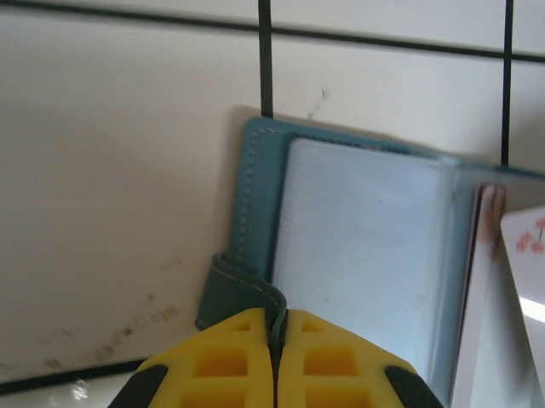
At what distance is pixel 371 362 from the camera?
0.211 feet

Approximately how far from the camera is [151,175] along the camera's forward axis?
0.097m

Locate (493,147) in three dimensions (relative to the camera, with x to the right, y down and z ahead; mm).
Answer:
(88, -23, 133)

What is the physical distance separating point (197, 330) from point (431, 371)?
92 mm

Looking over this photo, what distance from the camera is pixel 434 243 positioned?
12.7cm

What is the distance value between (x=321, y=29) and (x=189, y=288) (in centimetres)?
9.2

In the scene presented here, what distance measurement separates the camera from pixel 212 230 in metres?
0.103

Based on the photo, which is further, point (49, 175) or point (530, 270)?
point (530, 270)

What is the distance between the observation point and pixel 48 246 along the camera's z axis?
9.1cm

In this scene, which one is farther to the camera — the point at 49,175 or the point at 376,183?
the point at 376,183

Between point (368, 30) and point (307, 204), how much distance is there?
6.3 cm

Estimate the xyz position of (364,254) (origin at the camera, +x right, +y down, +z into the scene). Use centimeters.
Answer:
(3.3, 1.7, 11.9)

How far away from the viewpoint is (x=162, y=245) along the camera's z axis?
0.099m

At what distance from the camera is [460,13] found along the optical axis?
0.124 m

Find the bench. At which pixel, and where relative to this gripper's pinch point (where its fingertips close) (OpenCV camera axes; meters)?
(111, 170), offset (-0.046, -0.044, 0.000)

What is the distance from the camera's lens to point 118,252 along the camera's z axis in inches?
3.77
